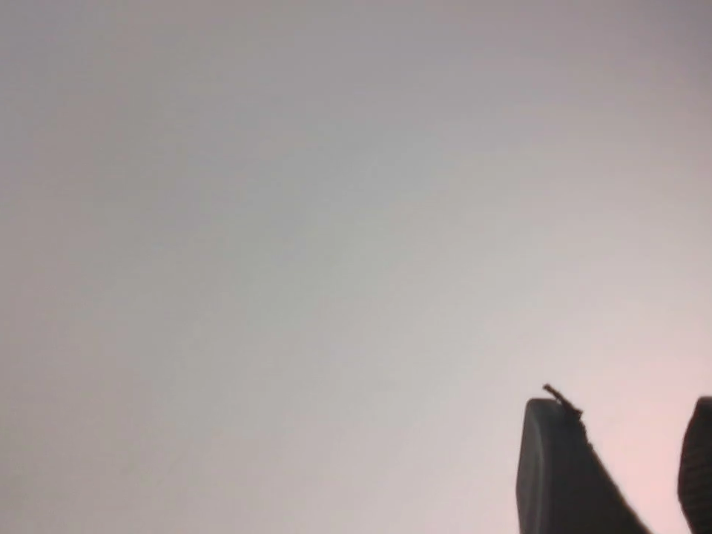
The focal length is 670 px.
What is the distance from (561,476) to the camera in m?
0.086

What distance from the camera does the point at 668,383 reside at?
0.579 meters

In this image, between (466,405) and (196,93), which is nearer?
(196,93)

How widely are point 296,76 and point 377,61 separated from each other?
0.060m

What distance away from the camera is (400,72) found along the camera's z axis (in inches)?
19.37

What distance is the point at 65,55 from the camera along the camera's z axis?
46.2cm

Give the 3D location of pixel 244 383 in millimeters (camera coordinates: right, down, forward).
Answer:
(-88, 92, 530)

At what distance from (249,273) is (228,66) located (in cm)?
15.0

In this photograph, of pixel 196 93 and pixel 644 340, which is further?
pixel 644 340

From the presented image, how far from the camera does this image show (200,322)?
20.25 inches

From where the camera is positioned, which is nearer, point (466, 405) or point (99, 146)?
point (99, 146)

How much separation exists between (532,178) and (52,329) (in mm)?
382

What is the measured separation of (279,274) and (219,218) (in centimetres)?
6.1

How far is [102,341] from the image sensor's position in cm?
50.9

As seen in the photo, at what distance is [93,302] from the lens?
0.502 meters

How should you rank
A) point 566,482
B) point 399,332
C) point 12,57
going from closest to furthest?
1. point 566,482
2. point 12,57
3. point 399,332

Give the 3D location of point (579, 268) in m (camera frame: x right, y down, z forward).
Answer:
(0.183, 0.001, 0.545)

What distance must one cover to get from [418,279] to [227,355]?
0.161m

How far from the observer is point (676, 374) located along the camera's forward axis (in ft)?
1.895

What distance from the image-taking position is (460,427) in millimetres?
562

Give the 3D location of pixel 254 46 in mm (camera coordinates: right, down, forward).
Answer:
(-71, -155, 474)

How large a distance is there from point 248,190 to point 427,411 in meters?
0.232

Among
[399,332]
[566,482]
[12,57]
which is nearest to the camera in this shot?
[566,482]
